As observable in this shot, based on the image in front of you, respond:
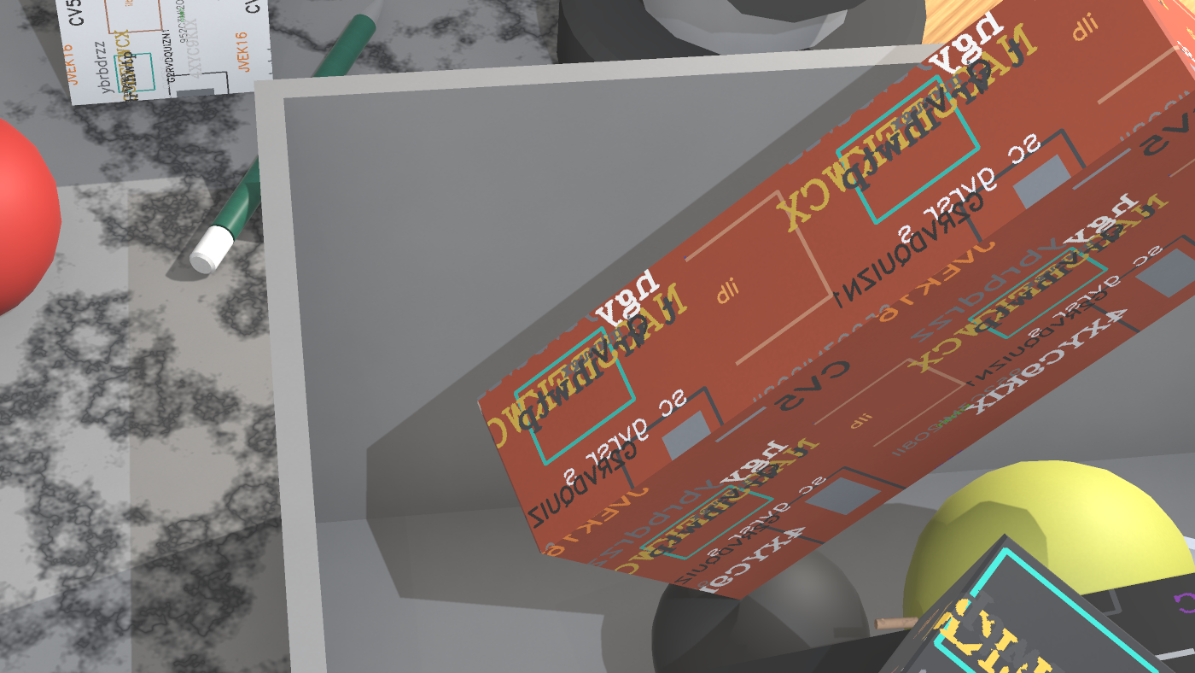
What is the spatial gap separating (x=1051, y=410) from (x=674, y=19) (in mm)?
192

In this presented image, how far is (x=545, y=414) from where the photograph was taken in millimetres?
511

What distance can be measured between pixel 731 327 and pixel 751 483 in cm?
4.5

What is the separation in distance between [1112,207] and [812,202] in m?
0.062

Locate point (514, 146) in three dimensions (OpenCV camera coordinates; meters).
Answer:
(-0.021, -0.047, 0.567)

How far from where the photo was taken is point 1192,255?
50.2cm

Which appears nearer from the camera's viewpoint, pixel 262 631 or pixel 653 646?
pixel 653 646

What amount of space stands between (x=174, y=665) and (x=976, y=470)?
24.6cm

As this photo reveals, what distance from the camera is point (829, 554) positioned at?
2.202 ft

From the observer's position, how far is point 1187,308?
652 millimetres

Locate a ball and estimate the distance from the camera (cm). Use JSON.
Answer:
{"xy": [757, 619], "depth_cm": 56.9}

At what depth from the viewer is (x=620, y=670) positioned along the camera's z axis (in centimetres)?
64.0

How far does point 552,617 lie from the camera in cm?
65.1

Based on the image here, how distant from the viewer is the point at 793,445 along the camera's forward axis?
1.660ft

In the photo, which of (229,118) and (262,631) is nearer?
(262,631)

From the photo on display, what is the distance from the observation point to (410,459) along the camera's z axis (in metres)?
0.653

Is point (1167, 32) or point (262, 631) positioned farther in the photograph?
point (262, 631)

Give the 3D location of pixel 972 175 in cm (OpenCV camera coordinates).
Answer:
(7.6, -3.3, 46.2)
